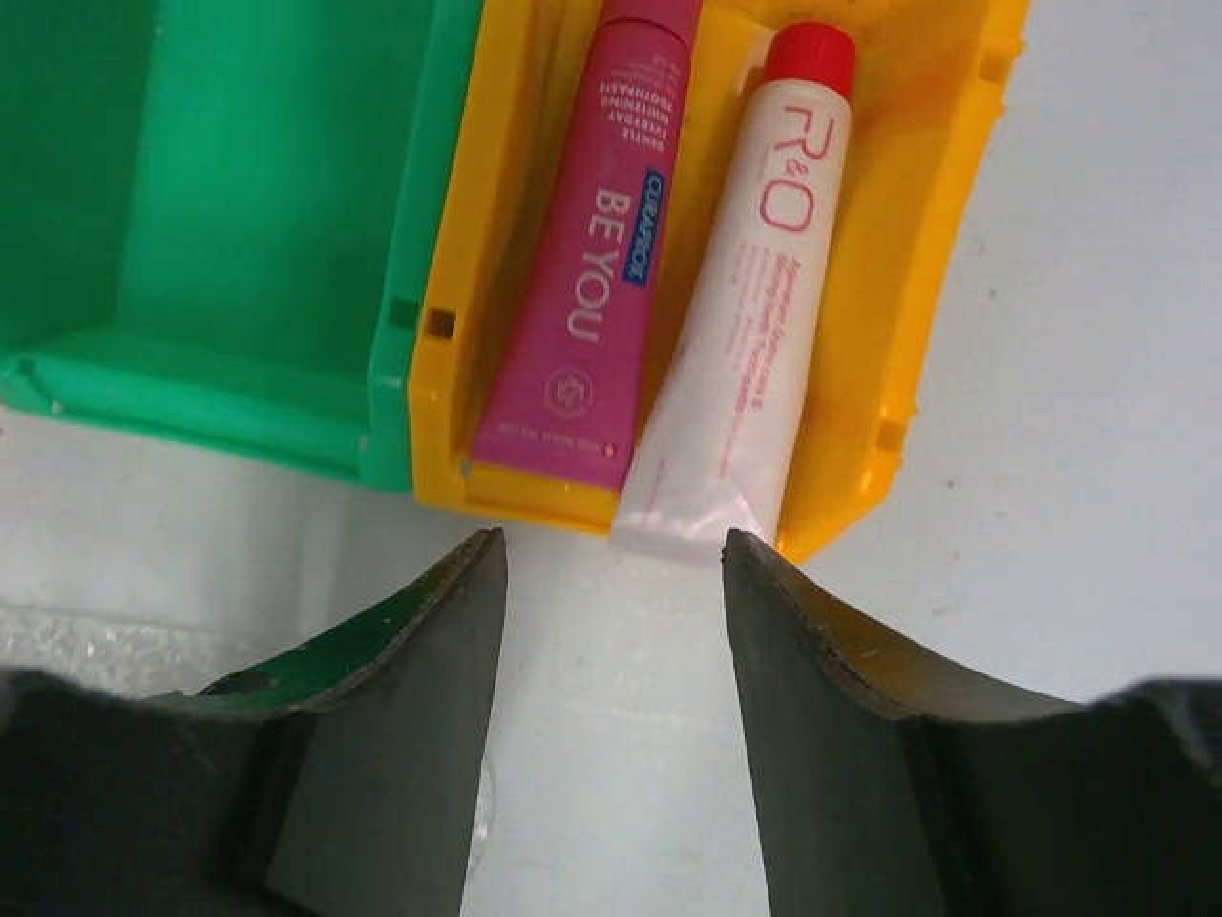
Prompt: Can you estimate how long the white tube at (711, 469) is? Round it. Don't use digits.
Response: Six inches

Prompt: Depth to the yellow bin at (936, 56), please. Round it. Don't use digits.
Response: Seven inches

